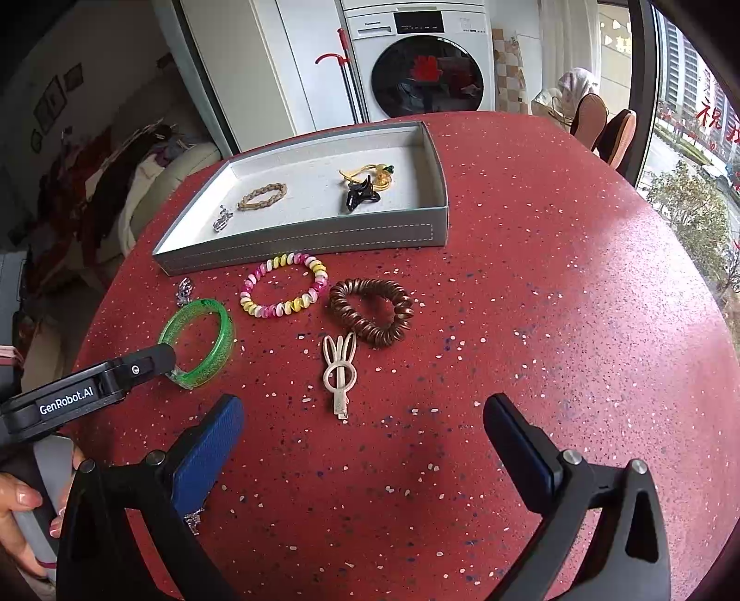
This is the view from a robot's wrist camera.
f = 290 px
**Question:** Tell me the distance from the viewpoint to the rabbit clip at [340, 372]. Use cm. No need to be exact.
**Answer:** Around 16 centimeters.

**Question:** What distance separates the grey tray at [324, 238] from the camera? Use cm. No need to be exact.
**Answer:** Around 21 centimeters.

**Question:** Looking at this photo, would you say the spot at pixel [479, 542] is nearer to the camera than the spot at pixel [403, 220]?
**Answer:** Yep.

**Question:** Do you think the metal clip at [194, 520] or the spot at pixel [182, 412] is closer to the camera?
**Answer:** The metal clip at [194, 520].

